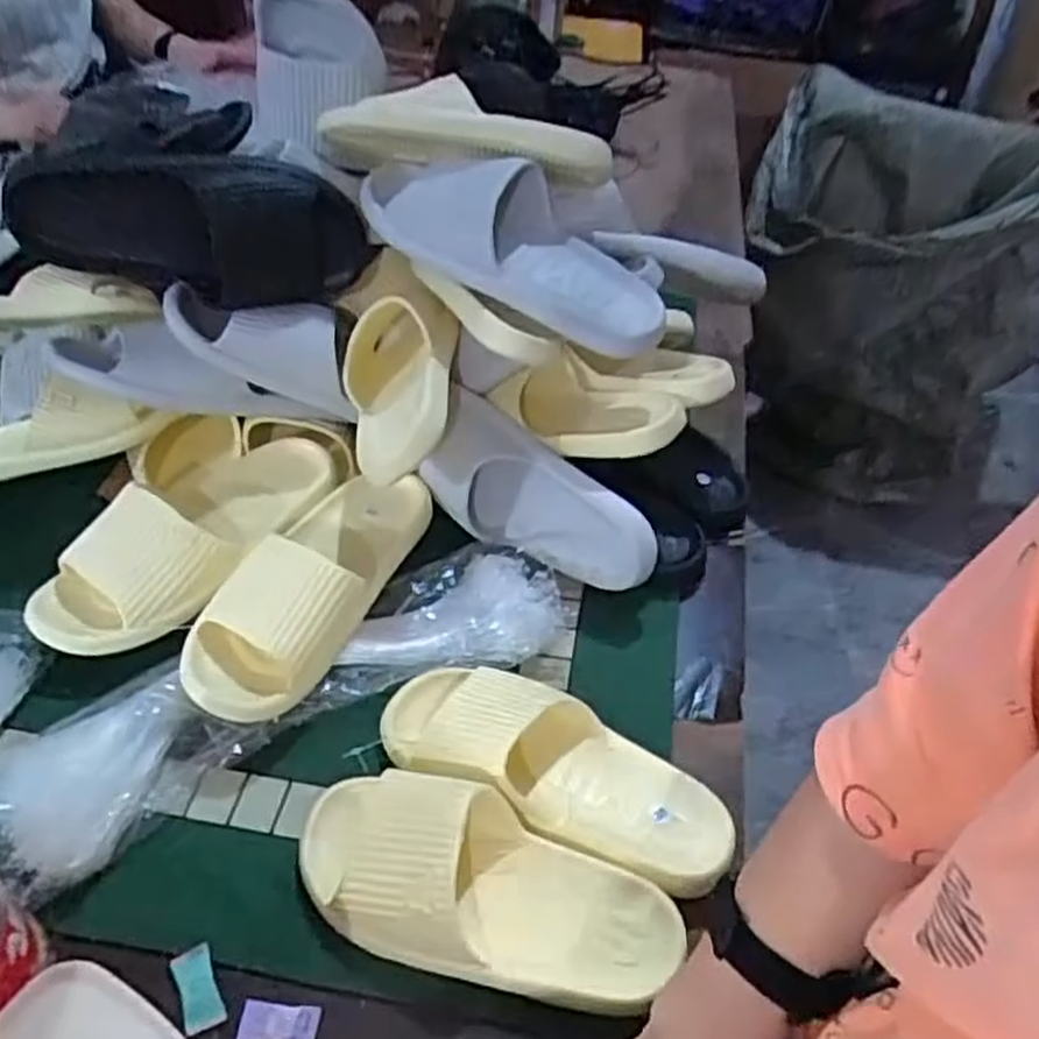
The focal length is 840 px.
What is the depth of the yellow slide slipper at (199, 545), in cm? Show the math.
Edges: (62, 653), (295, 437)
Real size parallel to the image plane ≈ 26.1 cm
Size in pixels = √((295 - 62)² + (653 - 437)²) = 318 px
Distance from the camera = focal length × real size / size in pixels = 840 × 26.1 / 318 = 68.9 cm
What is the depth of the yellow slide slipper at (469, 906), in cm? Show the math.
Edges: (299, 837), (685, 938)
Real size parallel to the image plane ≈ 24.7 cm
Size in pixels = √((685 - 299)² + (938 - 837)²) = 399 px
Distance from the camera = focal length × real size / size in pixels = 840 × 24.7 / 399 = 52.0 cm
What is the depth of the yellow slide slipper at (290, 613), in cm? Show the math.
Edges: (413, 474), (228, 721)
Real size parallel to the image plane ≈ 24.2 cm
Size in pixels = √((413 - 228)² + (721 - 474)²) = 309 px
Distance from the camera = focal length × real size / size in pixels = 840 × 24.2 / 309 = 65.8 cm
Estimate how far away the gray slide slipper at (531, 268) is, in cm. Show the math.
Edges: (369, 174), (665, 328)
Real size parallel to the image plane ≈ 27.4 cm
Size in pixels = √((665 - 369)² + (328 - 174)²) = 334 px
Distance from the camera = focal length × real size / size in pixels = 840 × 27.4 / 334 = 68.9 cm
